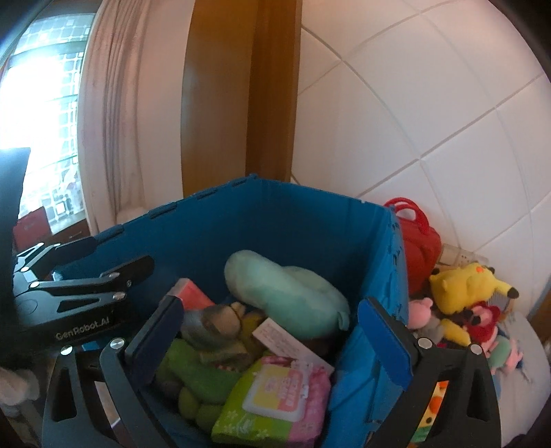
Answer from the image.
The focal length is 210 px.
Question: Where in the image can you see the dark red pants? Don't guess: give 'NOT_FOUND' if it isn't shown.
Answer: NOT_FOUND

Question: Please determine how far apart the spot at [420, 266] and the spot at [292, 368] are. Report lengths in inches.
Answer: 19.6in

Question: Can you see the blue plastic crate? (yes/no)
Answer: Yes

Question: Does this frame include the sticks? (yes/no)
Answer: No

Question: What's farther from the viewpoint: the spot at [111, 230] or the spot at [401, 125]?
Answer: The spot at [401, 125]

